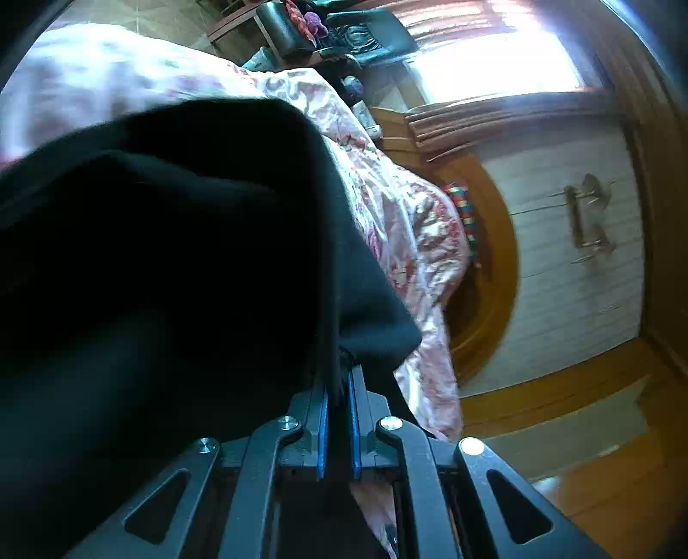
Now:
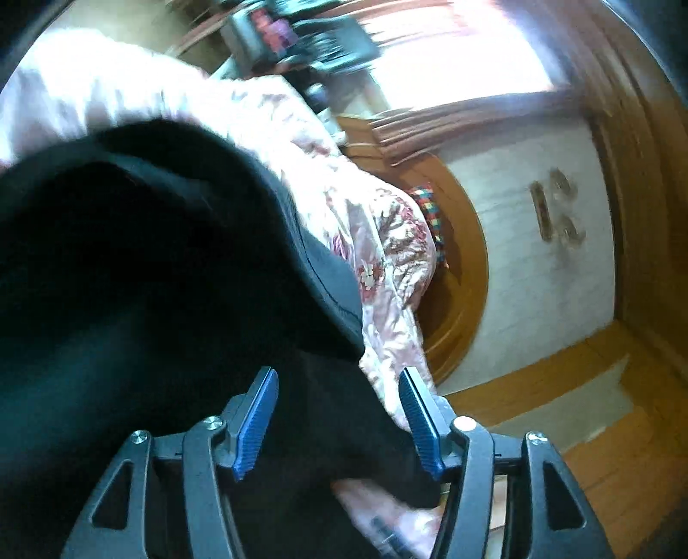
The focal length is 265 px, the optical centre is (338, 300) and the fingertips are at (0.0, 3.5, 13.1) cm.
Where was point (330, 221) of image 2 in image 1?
[365, 216]
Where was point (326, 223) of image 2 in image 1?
[361, 218]
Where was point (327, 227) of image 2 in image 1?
[362, 222]
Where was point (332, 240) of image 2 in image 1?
[367, 235]
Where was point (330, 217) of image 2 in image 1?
[365, 212]
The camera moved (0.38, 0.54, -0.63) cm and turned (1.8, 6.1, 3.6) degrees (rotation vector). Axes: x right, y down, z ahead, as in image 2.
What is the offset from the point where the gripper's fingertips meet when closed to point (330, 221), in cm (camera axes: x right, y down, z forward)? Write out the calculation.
Same point in image 1: (365, 216)
Lens distortion: small
With the camera's turn undone = (365, 216) rotated by (-1.8, -6.1, -3.6) degrees = (332, 225)
Shift in y = 225 − 221 = 4 px, too small to triangulate
Depth by eye ≈ 34.7 cm
Right of the camera ≈ -1.1 cm
Down from the camera ≈ -10.7 cm
Offset = (right, down, depth) − fingertips = (-1.1, -10.7, 34.7) − (0.0, 3.5, 13.1) = (-1.1, -14.2, 21.6) cm
Is that point where the fingertips would close? no
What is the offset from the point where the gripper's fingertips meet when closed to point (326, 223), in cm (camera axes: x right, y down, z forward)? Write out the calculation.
Same point in image 1: (361, 218)
Lens distortion: small
With the camera's turn undone = (361, 218) rotated by (-1.8, -6.1, -3.6) degrees = (328, 227)
Shift in y = 227 − 223 = 4 px, too small to triangulate
Depth by eye ≈ 32.0 cm
Right of the camera ≈ -1.5 cm
Down from the camera ≈ -9.6 cm
Offset = (right, down, depth) − fingertips = (-1.5, -9.6, 32.0) − (0.0, 3.5, 13.1) = (-1.5, -13.1, 18.9) cm
Is that point where the fingertips would close? no
